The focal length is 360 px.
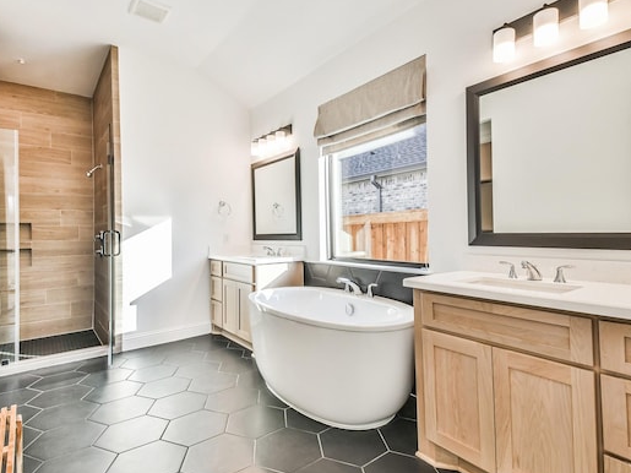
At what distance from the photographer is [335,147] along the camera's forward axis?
3.13 meters

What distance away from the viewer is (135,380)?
8.94 feet

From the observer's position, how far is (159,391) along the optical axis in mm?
2524

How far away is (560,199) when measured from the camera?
1734 mm

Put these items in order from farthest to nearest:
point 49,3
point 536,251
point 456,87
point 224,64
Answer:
point 224,64, point 49,3, point 456,87, point 536,251

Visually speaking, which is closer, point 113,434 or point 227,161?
point 113,434

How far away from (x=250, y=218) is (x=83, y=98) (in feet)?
8.08

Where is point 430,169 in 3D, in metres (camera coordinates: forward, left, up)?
(2.29, -0.74, 0.43)

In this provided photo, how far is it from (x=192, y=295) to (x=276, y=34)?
267cm

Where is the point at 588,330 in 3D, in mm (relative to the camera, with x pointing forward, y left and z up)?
(1189, -917, -314)

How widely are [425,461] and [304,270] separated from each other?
199 centimetres

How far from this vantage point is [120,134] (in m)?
3.41

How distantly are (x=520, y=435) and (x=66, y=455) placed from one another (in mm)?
2125

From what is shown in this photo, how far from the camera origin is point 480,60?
6.66 feet

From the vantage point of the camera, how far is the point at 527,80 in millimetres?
1835

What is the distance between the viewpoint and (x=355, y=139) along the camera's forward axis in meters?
2.90

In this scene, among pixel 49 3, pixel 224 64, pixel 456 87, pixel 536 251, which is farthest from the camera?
pixel 224 64

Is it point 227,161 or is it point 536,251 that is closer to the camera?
point 536,251

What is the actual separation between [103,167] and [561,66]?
3.87m

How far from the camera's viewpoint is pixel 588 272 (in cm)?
163

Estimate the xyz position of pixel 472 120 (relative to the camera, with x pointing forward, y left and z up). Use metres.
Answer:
(2.04, -0.90, 0.66)

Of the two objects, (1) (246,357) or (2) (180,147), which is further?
(2) (180,147)

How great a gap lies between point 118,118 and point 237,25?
1415 millimetres
